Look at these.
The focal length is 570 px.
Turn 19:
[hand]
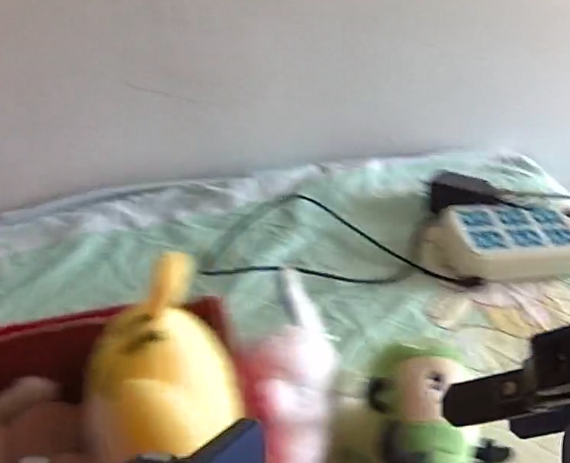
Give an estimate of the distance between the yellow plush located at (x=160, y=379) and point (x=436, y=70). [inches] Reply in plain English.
Measured in 3D, the distance from the yellow plush located at (x=160, y=379) to point (x=436, y=70) is 22.2 inches.
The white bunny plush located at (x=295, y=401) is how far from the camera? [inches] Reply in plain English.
Looking through the camera, the white bunny plush located at (x=295, y=401) is about 12.5 inches away.
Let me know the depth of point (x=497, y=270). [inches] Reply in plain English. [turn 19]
The camera sees point (x=497, y=270) at a depth of 19.4 inches.
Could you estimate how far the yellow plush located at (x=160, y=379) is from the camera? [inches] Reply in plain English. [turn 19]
The yellow plush located at (x=160, y=379) lies at roughly 8.5 inches from the camera.
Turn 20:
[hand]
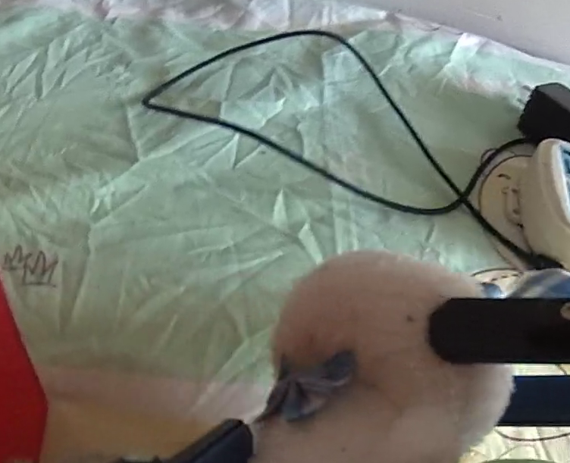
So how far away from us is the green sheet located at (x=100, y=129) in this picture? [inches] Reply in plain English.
The estimated depth of the green sheet located at (x=100, y=129) from the camera is 12.2 inches.
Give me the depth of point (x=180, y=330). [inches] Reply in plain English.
Point (x=180, y=330) is at a depth of 9.3 inches.
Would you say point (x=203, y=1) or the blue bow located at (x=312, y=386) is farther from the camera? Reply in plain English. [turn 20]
Looking at point (x=203, y=1) and the blue bow located at (x=312, y=386), the one further back is point (x=203, y=1).
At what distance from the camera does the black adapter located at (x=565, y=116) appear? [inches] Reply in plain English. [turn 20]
Measured from the camera, the black adapter located at (x=565, y=116) is 13.7 inches away.
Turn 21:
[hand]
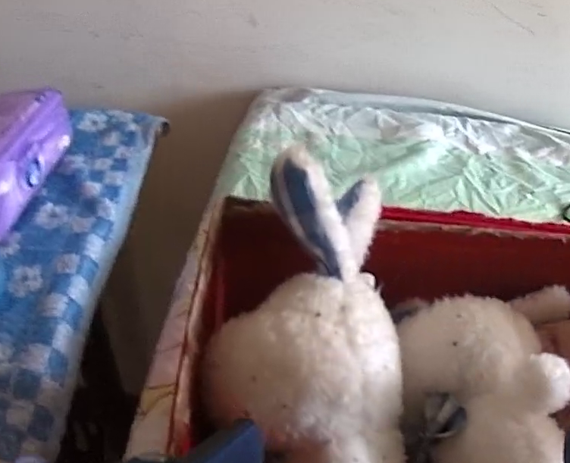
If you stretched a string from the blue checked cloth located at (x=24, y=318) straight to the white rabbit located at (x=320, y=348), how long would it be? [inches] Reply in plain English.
The blue checked cloth located at (x=24, y=318) and the white rabbit located at (x=320, y=348) are 10.5 inches apart.
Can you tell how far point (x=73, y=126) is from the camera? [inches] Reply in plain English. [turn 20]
Seen from the camera, point (x=73, y=126) lies at a depth of 12.2 inches.
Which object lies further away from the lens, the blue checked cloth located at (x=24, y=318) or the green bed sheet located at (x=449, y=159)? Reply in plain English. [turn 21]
Out of the blue checked cloth located at (x=24, y=318) and the green bed sheet located at (x=449, y=159), the one further from the camera is the green bed sheet.
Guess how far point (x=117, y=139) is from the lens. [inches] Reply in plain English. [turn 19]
The camera sees point (x=117, y=139) at a depth of 25.2 inches.
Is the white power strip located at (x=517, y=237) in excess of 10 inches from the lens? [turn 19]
Yes
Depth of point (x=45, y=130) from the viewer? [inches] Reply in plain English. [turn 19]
The distance from the camera to point (x=45, y=130) is 24.3 inches.
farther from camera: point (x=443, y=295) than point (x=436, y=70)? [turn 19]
No
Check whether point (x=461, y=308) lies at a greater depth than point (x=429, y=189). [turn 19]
No
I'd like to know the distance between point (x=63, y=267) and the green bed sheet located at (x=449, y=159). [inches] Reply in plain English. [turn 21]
Straight-line distance, point (x=63, y=267) to the green bed sheet located at (x=449, y=159): 14.1 inches.
